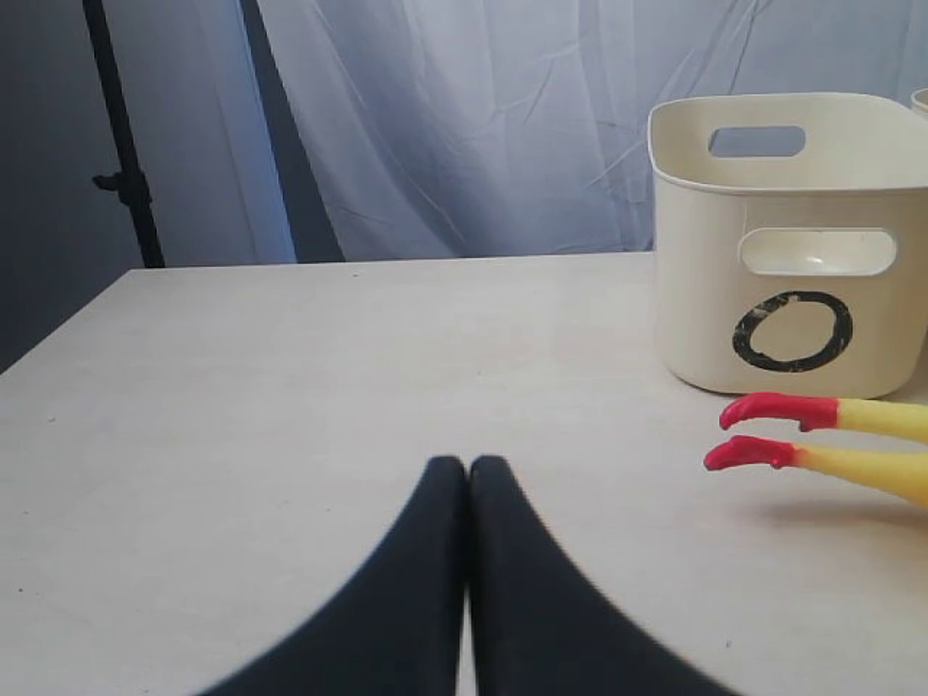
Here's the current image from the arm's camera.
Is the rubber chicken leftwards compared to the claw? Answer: no
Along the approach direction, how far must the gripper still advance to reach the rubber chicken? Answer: Around 7.9 inches to go.
